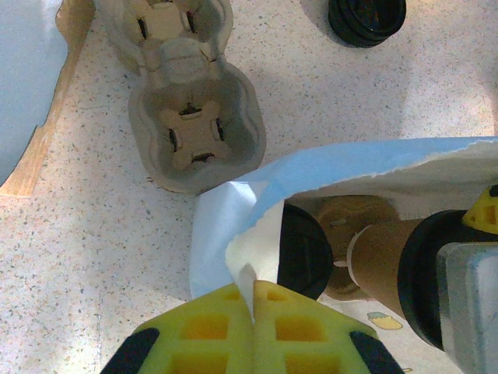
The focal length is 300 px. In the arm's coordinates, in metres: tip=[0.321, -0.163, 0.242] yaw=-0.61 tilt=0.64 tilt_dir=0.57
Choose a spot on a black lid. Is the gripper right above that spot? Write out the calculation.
Black lid: at (363, 23)
Spot straight below the gripper: (194, 244)
Error right in the image ≈ 0.183 m
Error up in the image ≈ 0.248 m
Image right, in the arm's axes = (cos(yaw), sin(yaw)) = (cos(-0.61), sin(-0.61)) = (0.820, -0.573)
Image up, in the arm's axes = (-sin(yaw), cos(yaw)) = (0.573, 0.820)
Move = error right × image right + error up × image up = 0.183 × (0.820, -0.573) + 0.248 × (0.573, 0.820) = (0.292, 0.099) m
New position = tip + move = (0.321, -0.163) + (0.292, 0.099) = (0.613, -0.064) m
Length of the move = √(0.292² + 0.099²) = 0.308 m
Lined up (within 0.02 m)? 0.308 ≥ 0.02, so no
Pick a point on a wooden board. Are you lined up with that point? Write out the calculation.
Wooden board: at (75, 15)
Spot straight below the gripper: (194, 244)
Error right in the image ≈ -0.113 m
Error up in the image ≈ 0.205 m
Image right, in the arm's axes = (cos(yaw), sin(yaw)) = (cos(-0.61), sin(-0.61)) = (0.820, -0.573)
Image up, in the arm's axes = (-sin(yaw), cos(yaw)) = (0.573, 0.820)
Move = error right × image right + error up × image up = -0.113 × (0.820, -0.573) + 0.205 × (0.573, 0.820) = (0.025, 0.233) m
New position = tip + move = (0.321, -0.163) + (0.025, 0.233) = (0.346, 0.070) m
Length of the move = √(0.025² + 0.233²) = 0.234 m
Lined up (within 0.02 m)? 0.234 ≥ 0.02, so no
